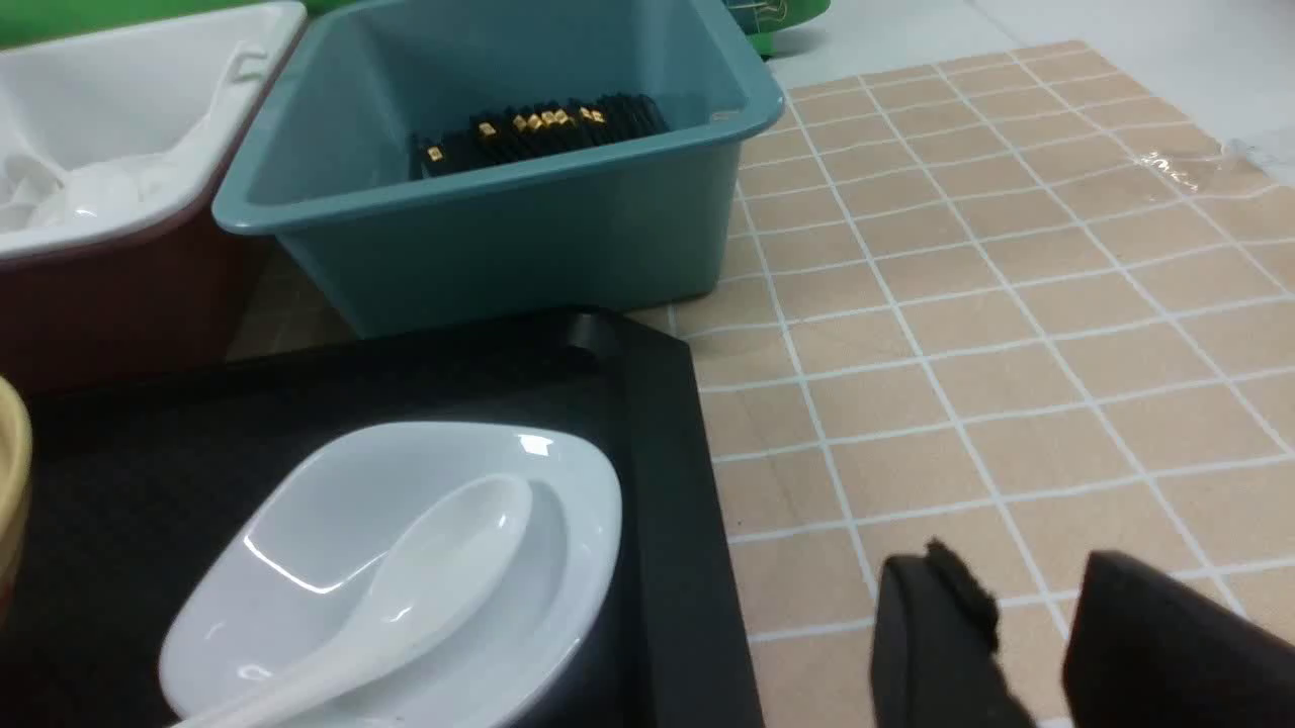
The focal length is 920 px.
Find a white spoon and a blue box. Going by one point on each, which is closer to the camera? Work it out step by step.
White spoon: pixel (404, 597), depth ≈ 28.0 cm
Blue box: pixel (526, 233), depth ≈ 37.5 cm
Comparison: 28.0 < 37.5
Closer: white spoon
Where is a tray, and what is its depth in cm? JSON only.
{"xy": [668, 507], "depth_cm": 28.4}
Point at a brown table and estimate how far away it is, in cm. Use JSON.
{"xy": [1013, 304], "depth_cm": 39.0}
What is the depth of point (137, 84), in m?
0.596
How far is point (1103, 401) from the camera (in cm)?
33.8
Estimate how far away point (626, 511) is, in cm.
30.1
